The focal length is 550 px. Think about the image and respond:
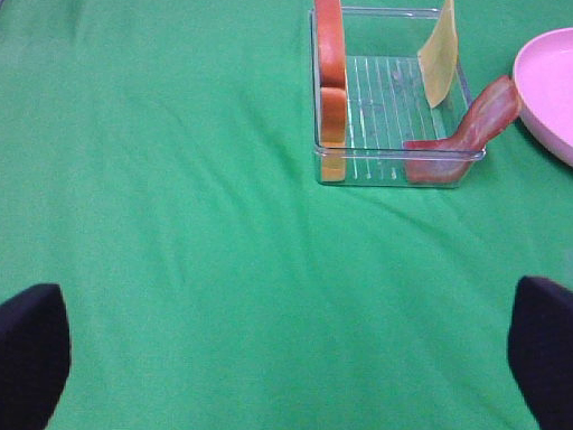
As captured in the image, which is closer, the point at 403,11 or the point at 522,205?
the point at 522,205

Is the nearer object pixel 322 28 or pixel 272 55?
pixel 322 28

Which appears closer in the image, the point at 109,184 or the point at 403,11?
the point at 109,184

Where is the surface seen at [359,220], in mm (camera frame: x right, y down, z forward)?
(58, 4, 437)

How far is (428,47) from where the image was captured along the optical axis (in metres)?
0.526

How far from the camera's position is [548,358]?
0.108 meters

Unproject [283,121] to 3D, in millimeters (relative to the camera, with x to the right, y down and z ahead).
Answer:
(-3, -85, 499)

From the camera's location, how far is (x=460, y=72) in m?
0.480

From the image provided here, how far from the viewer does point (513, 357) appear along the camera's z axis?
124mm

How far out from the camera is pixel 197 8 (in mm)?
598

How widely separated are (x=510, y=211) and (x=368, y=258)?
12.9 cm

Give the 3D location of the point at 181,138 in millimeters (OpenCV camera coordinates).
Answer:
(-92, -67, 481)

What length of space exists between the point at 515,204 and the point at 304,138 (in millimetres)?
184

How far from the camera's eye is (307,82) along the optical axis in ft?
1.748

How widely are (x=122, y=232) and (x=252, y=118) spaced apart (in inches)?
6.22

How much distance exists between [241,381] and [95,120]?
270mm

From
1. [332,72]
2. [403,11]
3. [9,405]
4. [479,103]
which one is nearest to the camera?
[9,405]

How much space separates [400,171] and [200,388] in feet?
0.725

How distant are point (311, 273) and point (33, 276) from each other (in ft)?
0.647

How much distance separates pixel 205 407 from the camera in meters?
0.350

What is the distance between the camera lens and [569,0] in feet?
2.077

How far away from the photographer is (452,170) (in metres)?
0.439

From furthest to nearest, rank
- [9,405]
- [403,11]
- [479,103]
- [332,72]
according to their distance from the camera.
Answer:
[403,11], [479,103], [332,72], [9,405]
